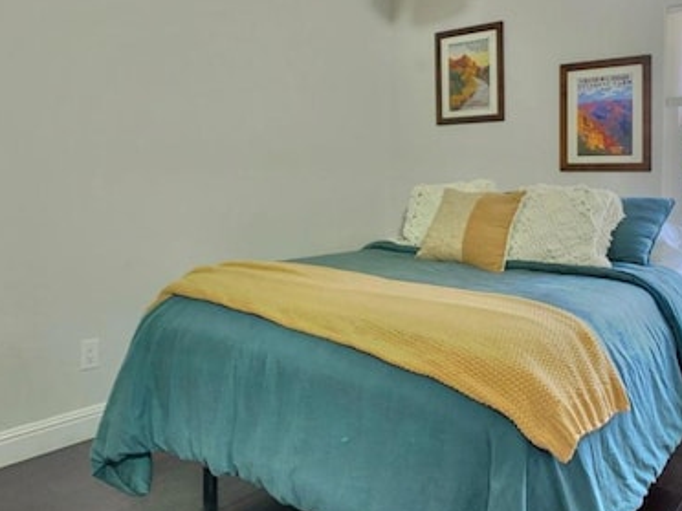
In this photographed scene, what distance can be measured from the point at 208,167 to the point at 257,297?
1409 mm

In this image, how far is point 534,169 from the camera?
3.35m

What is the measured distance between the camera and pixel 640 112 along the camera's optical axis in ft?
9.46

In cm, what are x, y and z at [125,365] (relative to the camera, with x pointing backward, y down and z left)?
(-213, 36, 71)

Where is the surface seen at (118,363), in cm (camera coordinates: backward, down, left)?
(-292, 49, 101)

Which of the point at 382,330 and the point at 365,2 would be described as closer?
the point at 382,330

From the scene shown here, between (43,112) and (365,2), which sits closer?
(43,112)

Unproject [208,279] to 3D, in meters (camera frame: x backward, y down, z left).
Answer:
(-2.13, 0.08, 0.45)

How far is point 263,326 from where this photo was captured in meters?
1.81

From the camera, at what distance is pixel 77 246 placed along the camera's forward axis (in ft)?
8.94

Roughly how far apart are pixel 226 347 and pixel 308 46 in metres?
2.24

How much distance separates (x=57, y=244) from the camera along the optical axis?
267 centimetres

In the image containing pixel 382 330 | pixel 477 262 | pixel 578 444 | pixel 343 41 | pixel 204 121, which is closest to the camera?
pixel 578 444

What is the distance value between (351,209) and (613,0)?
193 cm

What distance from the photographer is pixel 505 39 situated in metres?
3.38

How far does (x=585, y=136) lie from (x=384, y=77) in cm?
145

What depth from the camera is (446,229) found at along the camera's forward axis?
8.78ft

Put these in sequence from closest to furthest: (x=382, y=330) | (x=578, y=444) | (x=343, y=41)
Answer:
(x=578, y=444), (x=382, y=330), (x=343, y=41)

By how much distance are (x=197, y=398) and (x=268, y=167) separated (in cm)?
173

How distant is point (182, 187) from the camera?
9.94 ft

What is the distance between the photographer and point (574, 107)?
313cm

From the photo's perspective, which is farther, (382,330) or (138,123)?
(138,123)

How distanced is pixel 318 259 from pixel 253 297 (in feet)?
2.68
